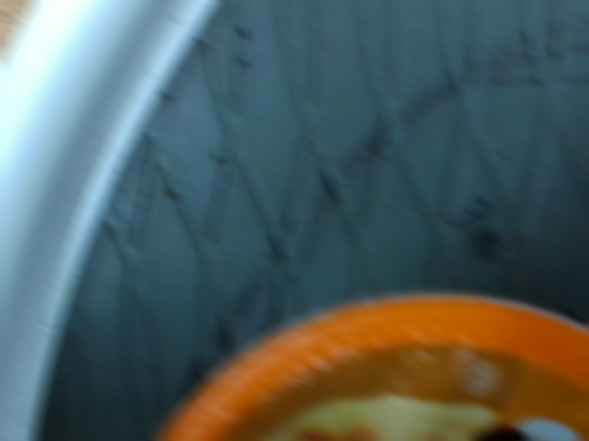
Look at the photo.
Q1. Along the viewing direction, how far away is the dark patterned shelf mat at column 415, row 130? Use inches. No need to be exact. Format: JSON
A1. {"result_in": 4}

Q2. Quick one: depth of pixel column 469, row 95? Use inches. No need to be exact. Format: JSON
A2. {"result_in": 4}

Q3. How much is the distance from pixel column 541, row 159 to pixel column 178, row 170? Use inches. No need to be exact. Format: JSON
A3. {"result_in": 2}

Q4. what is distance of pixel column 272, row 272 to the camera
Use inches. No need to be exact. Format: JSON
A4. {"result_in": 4}

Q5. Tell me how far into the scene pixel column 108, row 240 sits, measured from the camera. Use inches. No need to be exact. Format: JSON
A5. {"result_in": 4}

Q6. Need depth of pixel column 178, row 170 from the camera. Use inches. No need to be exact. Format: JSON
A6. {"result_in": 4}

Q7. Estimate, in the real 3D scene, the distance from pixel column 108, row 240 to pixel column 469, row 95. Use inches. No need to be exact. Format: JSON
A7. {"result_in": 2}

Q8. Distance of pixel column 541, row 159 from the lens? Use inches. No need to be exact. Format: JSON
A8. {"result_in": 4}

